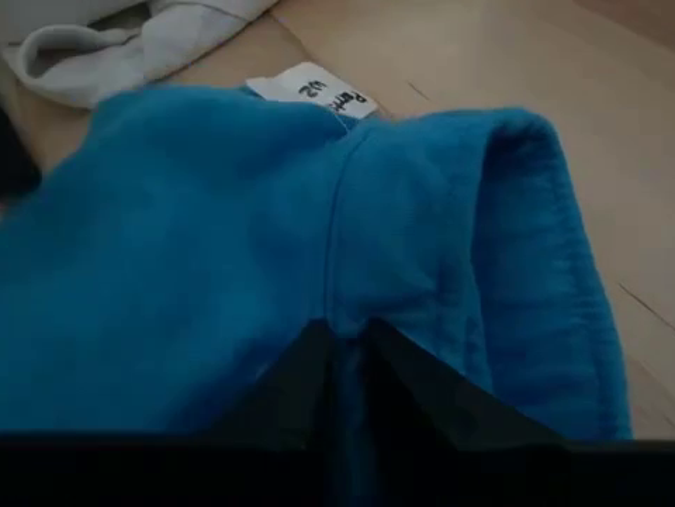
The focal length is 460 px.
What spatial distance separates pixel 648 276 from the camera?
0.131 m

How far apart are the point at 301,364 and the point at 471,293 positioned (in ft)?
0.163

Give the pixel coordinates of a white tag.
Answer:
(310, 92)

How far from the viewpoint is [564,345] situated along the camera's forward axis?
0.110 metres

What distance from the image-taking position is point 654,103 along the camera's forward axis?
16.9 cm

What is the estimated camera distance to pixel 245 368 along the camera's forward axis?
99 mm

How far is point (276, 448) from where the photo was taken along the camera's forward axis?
0.035 meters

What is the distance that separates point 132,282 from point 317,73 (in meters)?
0.134

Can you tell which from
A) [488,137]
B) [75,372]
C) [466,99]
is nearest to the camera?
[75,372]

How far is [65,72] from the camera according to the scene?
0.201m

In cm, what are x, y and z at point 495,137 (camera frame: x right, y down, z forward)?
(4.3, -3.2, 12.8)

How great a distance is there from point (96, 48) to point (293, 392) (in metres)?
0.218

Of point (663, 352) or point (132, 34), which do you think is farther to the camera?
point (132, 34)

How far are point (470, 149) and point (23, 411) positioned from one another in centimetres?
11.7

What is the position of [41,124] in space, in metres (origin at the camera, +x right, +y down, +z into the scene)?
(-0.142, -0.062, 0.208)

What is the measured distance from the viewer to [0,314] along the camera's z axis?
0.092 m

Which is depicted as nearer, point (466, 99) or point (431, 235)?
point (431, 235)

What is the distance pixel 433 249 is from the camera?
10.7cm
